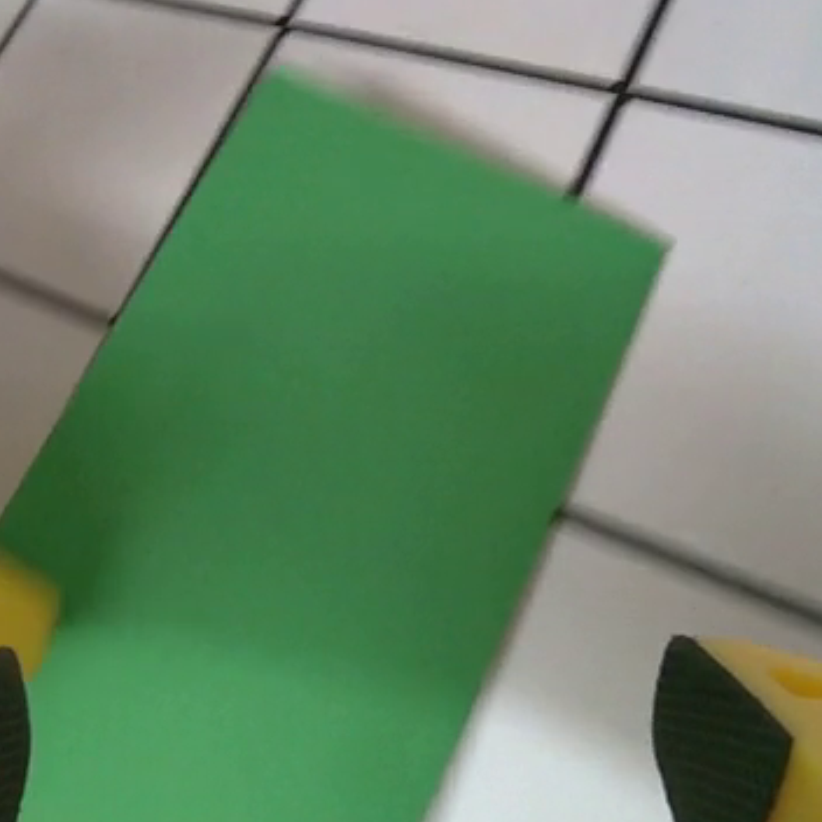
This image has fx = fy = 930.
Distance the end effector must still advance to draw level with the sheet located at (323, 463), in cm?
11.0 centimeters
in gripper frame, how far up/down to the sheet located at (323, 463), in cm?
down: 4.4 centimeters
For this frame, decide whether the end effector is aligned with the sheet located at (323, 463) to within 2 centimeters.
no
